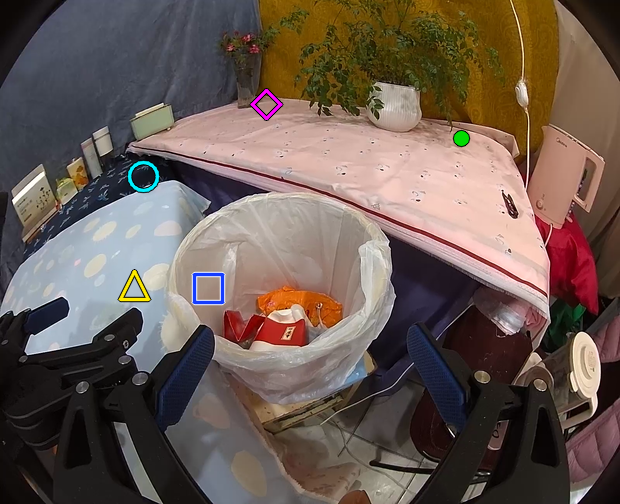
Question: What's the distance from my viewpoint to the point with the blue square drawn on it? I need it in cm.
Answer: 31.5cm.

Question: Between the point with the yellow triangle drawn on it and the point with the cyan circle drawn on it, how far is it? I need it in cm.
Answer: 66.2cm.

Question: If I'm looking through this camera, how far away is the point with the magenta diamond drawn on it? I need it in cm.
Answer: 94.6cm.

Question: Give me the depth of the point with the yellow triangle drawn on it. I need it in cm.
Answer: 24.2cm.

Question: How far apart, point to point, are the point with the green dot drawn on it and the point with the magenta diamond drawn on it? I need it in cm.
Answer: 85.1cm.

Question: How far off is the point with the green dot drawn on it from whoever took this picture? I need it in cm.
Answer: 57.4cm.

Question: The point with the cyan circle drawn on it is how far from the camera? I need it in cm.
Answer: 66.9cm.

